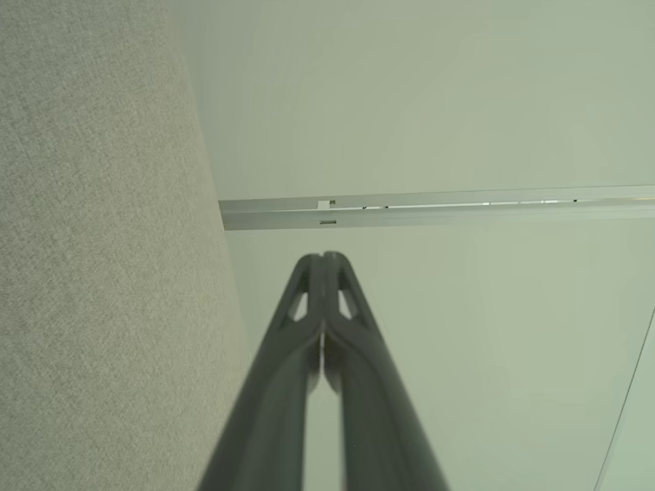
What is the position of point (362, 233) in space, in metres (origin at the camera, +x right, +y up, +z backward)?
(0.078, 0.026, -0.921)

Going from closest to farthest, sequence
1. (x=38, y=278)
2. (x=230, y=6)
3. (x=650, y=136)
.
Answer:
1. (x=38, y=278)
2. (x=230, y=6)
3. (x=650, y=136)

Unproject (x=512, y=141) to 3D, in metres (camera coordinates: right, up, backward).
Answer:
(0.348, 0.197, -0.804)

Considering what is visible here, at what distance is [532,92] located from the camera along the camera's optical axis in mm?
756

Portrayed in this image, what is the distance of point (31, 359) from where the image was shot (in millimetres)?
194

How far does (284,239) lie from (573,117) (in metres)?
0.605

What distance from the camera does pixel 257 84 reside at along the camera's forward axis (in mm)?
738

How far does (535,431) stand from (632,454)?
1.196ft

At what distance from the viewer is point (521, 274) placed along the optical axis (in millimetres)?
985

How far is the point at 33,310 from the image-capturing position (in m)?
0.194

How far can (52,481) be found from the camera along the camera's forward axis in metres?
0.207

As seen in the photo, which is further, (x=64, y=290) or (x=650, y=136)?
(x=650, y=136)

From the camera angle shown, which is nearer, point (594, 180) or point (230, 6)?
point (230, 6)

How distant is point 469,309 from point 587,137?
17.71 inches

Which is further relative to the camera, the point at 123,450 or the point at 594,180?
the point at 594,180

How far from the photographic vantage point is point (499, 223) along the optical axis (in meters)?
0.917

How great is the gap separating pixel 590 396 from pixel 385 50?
1.104 m

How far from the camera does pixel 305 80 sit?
2.412 ft

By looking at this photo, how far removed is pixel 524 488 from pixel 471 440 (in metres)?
0.348

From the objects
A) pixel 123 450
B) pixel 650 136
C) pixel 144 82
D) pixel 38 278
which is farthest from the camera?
pixel 650 136

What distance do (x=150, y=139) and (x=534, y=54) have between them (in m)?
0.682

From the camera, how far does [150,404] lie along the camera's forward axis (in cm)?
30.1

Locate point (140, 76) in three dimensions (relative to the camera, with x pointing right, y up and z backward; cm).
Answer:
(-13.6, 12.4, -30.1)
